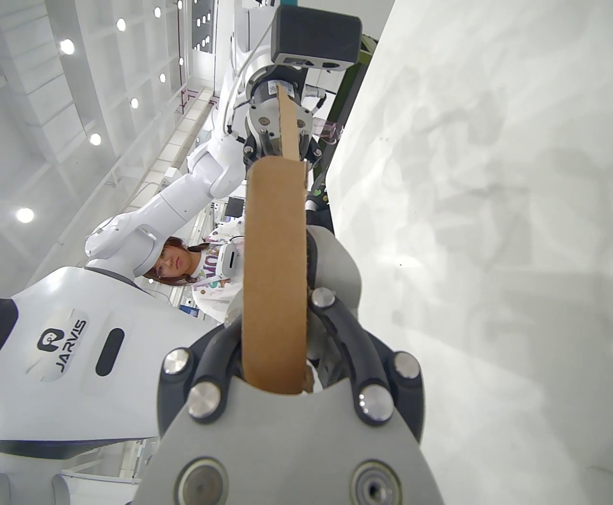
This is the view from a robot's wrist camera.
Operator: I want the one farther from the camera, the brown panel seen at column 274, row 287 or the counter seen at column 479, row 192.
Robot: counter
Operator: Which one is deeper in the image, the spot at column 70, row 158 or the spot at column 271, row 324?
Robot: spot at column 70, row 158
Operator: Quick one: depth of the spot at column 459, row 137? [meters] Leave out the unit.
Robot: 0.239
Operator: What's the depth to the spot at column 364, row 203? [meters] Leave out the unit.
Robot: 0.438
